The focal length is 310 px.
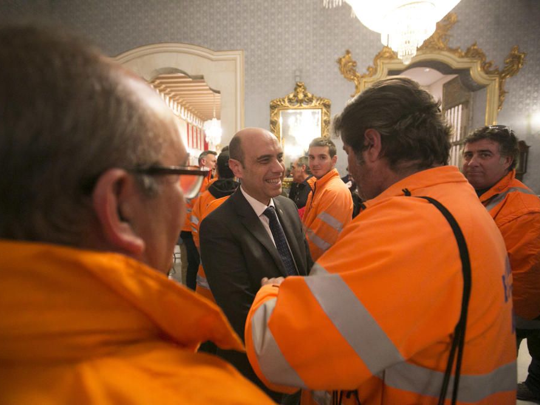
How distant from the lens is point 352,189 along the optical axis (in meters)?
4.74

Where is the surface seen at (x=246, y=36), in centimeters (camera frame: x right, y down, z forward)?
(-47, -338, 632)

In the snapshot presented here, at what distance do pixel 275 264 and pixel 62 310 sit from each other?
4.46ft

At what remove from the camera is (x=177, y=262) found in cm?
650

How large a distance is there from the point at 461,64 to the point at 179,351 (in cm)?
743

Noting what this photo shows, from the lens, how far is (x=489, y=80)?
6117mm

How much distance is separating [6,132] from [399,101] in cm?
112

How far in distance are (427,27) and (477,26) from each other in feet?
10.8

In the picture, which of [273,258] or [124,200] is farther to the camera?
[273,258]

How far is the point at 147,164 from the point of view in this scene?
1.63 feet

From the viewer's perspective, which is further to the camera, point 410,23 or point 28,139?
point 410,23

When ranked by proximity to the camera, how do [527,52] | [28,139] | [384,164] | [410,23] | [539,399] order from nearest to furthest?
[28,139]
[384,164]
[539,399]
[410,23]
[527,52]

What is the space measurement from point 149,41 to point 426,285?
736cm

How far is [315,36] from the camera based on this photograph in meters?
6.25

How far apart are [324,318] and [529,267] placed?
2049 millimetres

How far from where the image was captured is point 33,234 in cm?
40

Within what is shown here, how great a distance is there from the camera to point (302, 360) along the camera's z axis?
0.80m

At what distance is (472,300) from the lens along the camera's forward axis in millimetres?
832

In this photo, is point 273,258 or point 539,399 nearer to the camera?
point 273,258

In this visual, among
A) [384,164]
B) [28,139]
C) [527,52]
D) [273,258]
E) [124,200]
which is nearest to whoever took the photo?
[28,139]

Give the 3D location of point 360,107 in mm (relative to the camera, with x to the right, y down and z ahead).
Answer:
(335, -352, 1174)

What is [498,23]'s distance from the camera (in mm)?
6071

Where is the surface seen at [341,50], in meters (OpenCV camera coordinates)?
(1.42, -3.02, 6.26)
